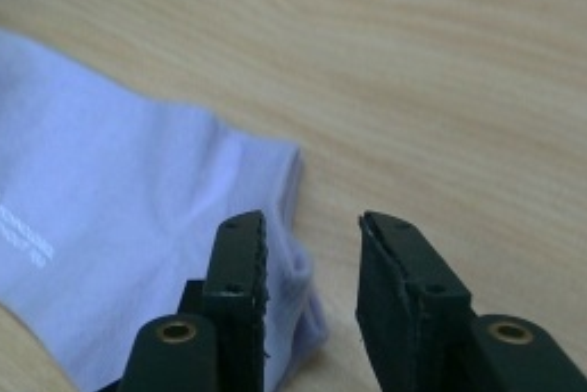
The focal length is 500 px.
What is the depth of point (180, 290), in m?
0.13
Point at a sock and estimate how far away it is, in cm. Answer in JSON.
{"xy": [85, 197], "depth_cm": 16.2}
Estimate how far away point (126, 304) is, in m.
0.13
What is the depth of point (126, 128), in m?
0.17
